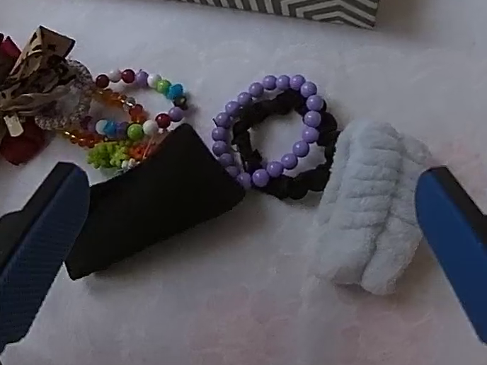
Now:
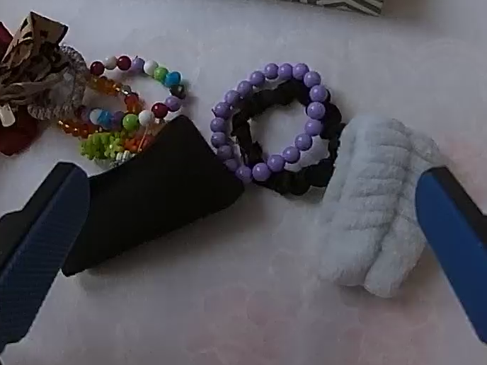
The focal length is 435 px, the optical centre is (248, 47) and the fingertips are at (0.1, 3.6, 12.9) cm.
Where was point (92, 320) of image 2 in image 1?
[98, 322]
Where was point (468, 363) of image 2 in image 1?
[465, 359]
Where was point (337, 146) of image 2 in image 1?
[333, 152]
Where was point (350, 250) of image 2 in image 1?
[345, 249]
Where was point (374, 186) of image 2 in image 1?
[367, 188]
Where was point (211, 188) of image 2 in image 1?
[213, 194]
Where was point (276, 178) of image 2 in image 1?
[275, 183]
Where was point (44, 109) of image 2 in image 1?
[51, 120]
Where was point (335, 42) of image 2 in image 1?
[331, 53]
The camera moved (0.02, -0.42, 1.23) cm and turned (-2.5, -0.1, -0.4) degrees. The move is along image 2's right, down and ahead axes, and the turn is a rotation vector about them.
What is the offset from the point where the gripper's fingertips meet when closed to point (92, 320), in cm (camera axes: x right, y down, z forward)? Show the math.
Same point in image 1: (98, 322)
Lens distortion: significant, but it mostly cancels in the depth
Corrected for the turn = (98, 322) rotated by (2.5, 0.1, 0.4) degrees = (101, 295)
Shift in y = 295 - 320 = -25 px
Pixels from centre = 295 - 47 = 248 px
Depth = (focal length · move down - pixels from centre · move ahead) / shift = (435 · (-0.42) - 248 · 1.23) / (-25) = (-182.7 - 305.04) / (-25) = -487.74 / (-25) = 19.5 cm
Right of the camera ≈ -8.7 cm
Down from the camera ≈ 15.1 cm
Offset = (right, down, depth) - fingertips = (-8.7, 15.1, 19.5) - (0.1, 3.6, 12.9) = (-8.8, 11.5, 6.6) cm
Between the fingers? no
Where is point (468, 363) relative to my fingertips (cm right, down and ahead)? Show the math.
Same point in image 1: (465, 359)
Lens distortion: too large to triangulate
Depth ≈ 15.5 cm
Right of the camera ≈ 11.2 cm
Down from the camera ≈ 16.0 cm
Offset = (right, down, depth) - fingertips = (11.2, 16.0, 15.5) - (0.1, 3.6, 12.9) = (11.1, 12.4, 2.6) cm
Between the fingers? no
